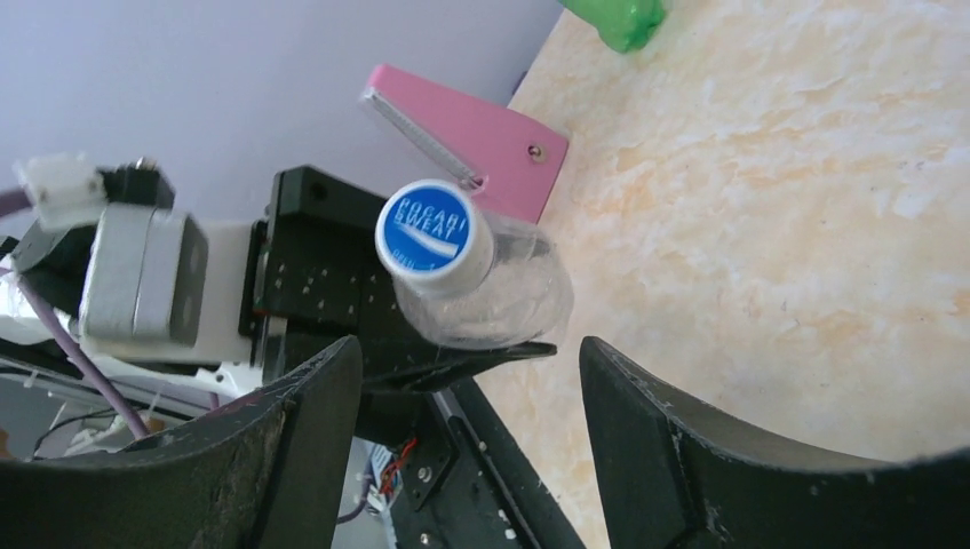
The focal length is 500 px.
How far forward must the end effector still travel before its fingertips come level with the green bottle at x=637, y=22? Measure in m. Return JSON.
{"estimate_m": 0.404}
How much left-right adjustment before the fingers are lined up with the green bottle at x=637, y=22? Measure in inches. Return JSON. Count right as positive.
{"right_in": 5.9}
